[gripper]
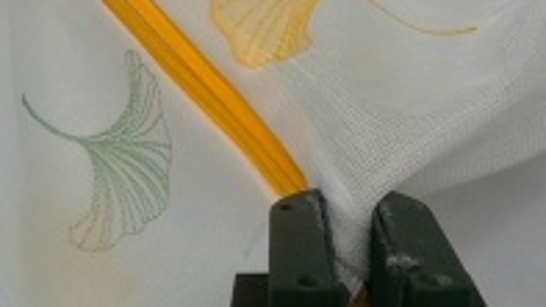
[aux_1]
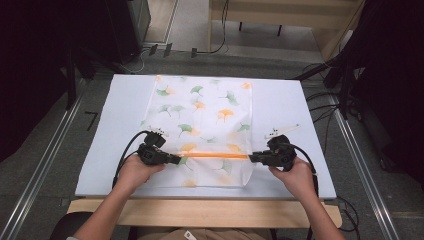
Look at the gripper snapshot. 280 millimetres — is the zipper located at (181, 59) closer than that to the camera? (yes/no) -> Yes.
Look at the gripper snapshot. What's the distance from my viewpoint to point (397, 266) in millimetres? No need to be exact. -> Looks like 80 millimetres.
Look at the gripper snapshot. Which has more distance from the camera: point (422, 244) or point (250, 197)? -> Point (250, 197) sits farther back.
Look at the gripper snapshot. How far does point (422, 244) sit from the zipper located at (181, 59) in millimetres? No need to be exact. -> roughly 92 millimetres
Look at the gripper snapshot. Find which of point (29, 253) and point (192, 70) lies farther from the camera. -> Point (29, 253) is farther.
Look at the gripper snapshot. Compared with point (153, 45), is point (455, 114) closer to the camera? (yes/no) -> Yes.
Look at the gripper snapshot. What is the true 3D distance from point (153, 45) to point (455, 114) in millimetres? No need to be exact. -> I get 85 millimetres.
